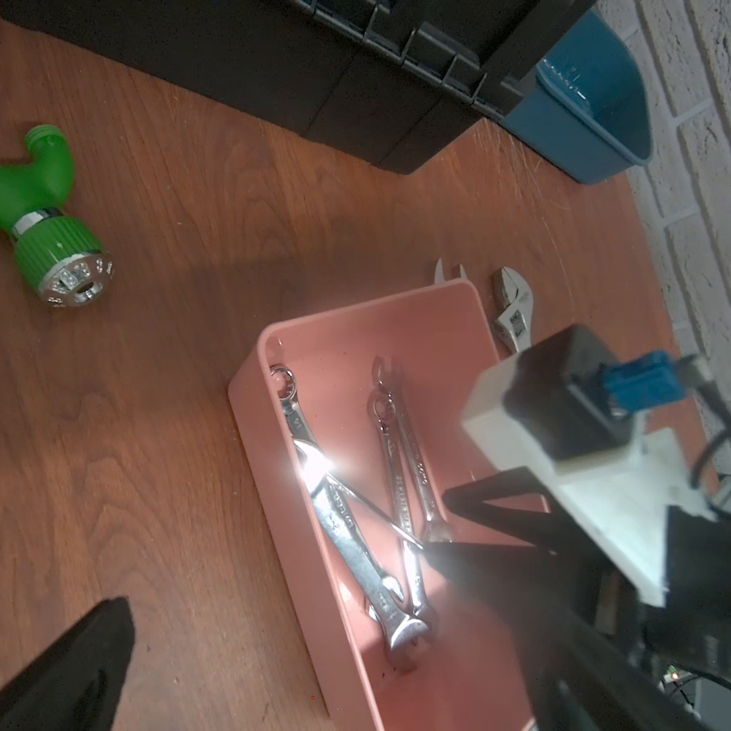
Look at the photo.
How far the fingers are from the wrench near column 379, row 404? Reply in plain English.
The wrench near column 379, row 404 sits 21.8 cm from the gripper's fingertips.

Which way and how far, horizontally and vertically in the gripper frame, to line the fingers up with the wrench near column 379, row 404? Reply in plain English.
To center the wrench near column 379, row 404 on the tool axis, the gripper moves 3.7 cm right and 7.3 cm down.

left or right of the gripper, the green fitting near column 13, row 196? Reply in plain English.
Aligning the TCP with the green fitting near column 13, row 196 requires a shift to the left.

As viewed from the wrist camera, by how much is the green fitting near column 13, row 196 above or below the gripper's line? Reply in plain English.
To line the gripper up with the green fitting near column 13, row 196 in its own frame, it must move 6.9 cm up.

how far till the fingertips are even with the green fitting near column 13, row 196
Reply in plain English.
In the gripper's forward direction, the gap from the tips to the green fitting near column 13, row 196 measures 14.6 cm.

